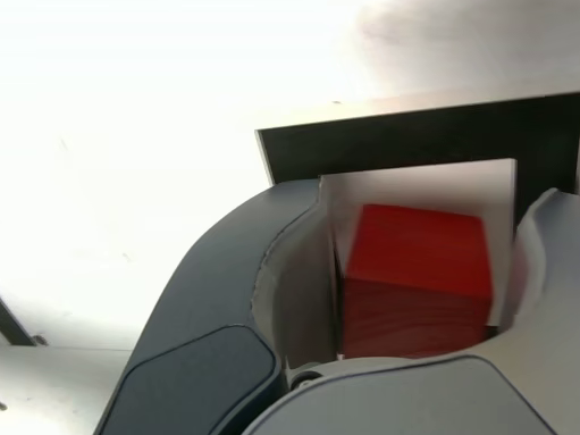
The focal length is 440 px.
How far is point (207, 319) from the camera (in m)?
0.077
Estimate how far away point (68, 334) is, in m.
0.236
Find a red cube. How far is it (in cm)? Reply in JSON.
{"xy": [419, 291], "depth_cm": 11.8}
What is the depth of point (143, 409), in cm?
6.4
